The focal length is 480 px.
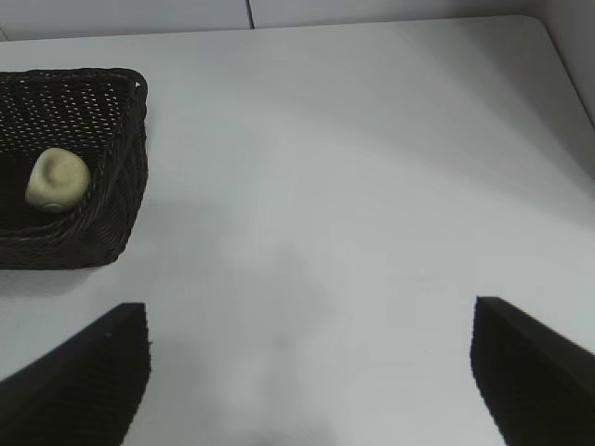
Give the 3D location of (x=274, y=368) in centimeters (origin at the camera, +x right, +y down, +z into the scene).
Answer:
(-2.0, 11.8, 36.3)

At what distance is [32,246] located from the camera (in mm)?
347

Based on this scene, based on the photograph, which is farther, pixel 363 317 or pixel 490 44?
pixel 490 44

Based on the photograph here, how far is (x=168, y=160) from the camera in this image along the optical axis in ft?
1.62

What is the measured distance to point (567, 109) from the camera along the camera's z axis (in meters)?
0.53

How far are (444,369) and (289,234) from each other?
0.17 meters

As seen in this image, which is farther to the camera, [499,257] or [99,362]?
[499,257]

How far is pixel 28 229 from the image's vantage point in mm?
339

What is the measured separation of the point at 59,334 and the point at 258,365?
16.2cm

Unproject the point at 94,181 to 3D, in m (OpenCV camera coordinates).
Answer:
(-0.158, -0.024, 0.365)

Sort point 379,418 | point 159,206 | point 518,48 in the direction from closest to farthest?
point 379,418 < point 159,206 < point 518,48

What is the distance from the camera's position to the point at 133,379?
0.369 ft

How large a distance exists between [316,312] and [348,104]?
26.4 centimetres

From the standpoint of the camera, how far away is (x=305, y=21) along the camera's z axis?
65.9cm

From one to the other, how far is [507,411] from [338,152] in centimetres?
41.0

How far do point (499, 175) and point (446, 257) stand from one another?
0.383ft

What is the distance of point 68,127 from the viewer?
18.59 inches

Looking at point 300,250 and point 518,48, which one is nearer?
point 300,250

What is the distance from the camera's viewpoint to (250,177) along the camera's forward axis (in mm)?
479

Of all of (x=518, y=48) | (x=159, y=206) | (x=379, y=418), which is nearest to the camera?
(x=379, y=418)

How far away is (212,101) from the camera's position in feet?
1.83

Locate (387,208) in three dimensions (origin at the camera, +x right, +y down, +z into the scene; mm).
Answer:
(82, -5, 452)

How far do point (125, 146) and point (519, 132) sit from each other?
39.5cm
